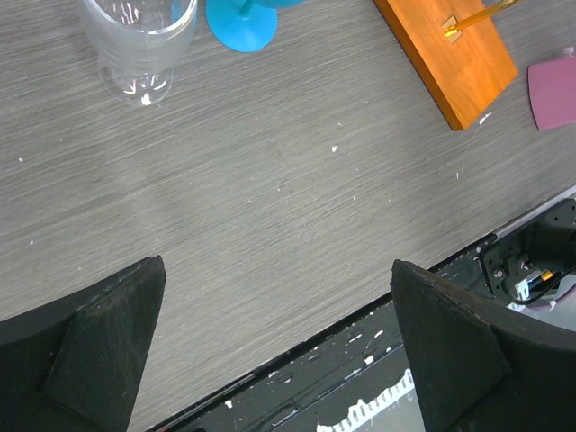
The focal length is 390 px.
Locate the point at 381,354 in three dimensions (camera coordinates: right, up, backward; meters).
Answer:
(0.116, -0.173, -0.487)

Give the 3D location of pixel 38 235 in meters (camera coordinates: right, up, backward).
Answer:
(-0.222, -0.017, -0.340)

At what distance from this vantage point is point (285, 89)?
416 mm

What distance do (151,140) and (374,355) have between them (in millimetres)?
360

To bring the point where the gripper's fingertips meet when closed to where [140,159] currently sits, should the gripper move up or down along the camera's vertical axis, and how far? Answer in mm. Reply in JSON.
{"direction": "up", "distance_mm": 72}

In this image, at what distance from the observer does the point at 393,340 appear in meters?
0.493

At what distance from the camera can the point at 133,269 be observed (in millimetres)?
123

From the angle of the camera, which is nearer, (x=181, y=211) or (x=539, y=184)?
(x=181, y=211)

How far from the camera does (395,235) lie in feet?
1.583

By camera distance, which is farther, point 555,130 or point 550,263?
point 555,130

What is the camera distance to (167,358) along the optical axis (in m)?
0.390

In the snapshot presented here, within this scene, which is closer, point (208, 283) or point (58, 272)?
point (58, 272)

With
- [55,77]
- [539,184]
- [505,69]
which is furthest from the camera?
[539,184]

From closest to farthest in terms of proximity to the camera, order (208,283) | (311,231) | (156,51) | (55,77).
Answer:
(156,51)
(55,77)
(208,283)
(311,231)

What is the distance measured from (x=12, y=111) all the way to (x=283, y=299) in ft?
1.027

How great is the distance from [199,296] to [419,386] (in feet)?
1.018

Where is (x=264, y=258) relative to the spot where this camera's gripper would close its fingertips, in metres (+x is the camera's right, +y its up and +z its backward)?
(-0.021, -0.027, -0.271)

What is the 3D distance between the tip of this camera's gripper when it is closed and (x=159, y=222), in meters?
0.259

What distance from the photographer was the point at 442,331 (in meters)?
0.102

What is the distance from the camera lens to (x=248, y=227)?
16.21 inches

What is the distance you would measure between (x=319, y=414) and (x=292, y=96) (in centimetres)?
36.7

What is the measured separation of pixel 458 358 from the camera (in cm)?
9.2

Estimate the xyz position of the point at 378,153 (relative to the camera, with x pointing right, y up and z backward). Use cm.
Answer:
(10.7, 7.4, -46.5)

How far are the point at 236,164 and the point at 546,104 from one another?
444 millimetres

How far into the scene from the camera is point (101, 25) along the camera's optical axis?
198 millimetres

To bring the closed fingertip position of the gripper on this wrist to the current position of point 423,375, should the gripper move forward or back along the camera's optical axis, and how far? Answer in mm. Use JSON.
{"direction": "back", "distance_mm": 35}

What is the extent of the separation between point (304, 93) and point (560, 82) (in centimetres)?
35.7
